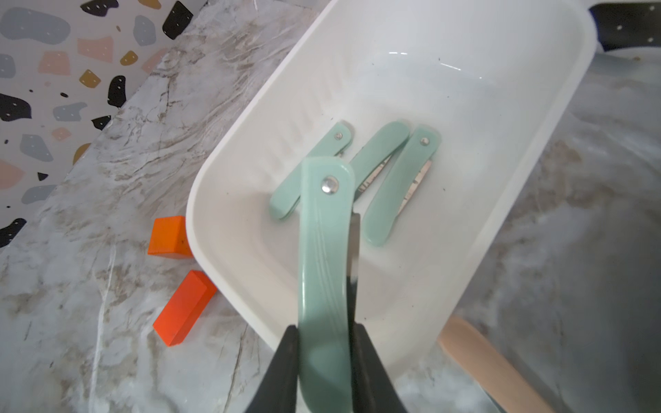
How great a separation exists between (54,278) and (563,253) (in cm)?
45.6

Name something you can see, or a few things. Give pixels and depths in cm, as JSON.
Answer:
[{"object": "mint-blue fruit knife", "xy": [325, 251], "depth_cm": 9.3}, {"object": "white storage box", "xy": [429, 89], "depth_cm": 20.6}]

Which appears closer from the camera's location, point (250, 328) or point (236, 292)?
point (236, 292)

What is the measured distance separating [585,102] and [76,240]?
0.49m

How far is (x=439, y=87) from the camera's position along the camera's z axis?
0.20m

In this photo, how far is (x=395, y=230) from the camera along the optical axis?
0.18 m

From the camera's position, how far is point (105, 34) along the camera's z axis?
0.33m

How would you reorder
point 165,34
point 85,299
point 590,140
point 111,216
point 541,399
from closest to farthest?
1. point 541,399
2. point 590,140
3. point 85,299
4. point 111,216
5. point 165,34

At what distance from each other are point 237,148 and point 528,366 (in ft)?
0.73

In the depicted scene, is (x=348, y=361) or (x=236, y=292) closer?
(x=348, y=361)

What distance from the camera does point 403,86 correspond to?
0.21 metres

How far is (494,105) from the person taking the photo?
0.19 m

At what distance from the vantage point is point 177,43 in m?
0.33

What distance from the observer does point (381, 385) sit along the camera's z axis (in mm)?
64

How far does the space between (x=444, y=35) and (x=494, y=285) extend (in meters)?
0.19

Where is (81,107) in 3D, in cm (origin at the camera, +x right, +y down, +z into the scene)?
(-36.2, -13.5, 34.4)

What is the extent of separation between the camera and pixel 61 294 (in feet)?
0.79

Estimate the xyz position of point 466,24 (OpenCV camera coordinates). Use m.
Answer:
(0.110, -0.130, 0.180)
